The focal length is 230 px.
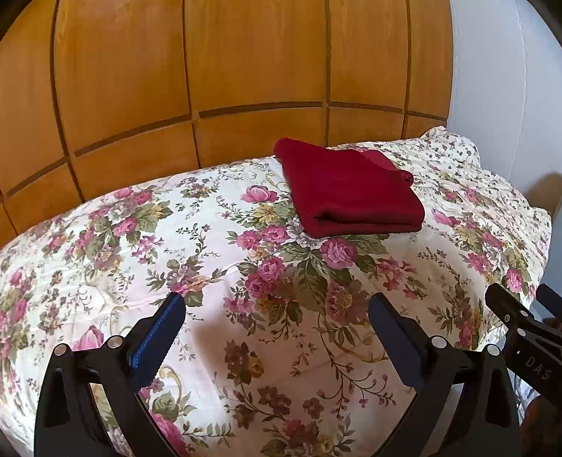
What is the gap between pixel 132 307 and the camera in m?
0.216

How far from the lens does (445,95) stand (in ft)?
2.384

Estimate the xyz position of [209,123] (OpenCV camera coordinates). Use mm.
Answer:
(-187, -275, 526)

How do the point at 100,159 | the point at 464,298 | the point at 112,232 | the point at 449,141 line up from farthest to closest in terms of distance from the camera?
the point at 449,141 > the point at 100,159 > the point at 112,232 > the point at 464,298

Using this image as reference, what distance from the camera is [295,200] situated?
326 mm

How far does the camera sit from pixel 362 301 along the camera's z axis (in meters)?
0.227

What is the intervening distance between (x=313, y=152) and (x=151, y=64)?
0.458 metres

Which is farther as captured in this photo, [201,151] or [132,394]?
[201,151]

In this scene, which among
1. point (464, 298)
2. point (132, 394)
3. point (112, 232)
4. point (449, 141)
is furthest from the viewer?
point (449, 141)

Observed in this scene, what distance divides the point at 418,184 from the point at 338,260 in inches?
14.47

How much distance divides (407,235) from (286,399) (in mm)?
282

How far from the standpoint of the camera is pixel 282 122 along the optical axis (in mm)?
595

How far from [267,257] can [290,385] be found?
0.157 meters

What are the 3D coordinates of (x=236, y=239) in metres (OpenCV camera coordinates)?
(-0.062, 0.016, 0.309)

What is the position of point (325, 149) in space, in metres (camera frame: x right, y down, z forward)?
(0.093, -0.163, 0.442)

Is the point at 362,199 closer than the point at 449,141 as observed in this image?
Yes

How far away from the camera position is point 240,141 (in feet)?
1.920

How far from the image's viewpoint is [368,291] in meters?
0.237

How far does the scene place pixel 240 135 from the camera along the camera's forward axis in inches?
22.61

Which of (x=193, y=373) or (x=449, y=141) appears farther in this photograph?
(x=449, y=141)

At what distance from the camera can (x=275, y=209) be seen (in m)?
0.370

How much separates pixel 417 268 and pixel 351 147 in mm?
474

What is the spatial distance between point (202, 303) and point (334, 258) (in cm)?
16.8
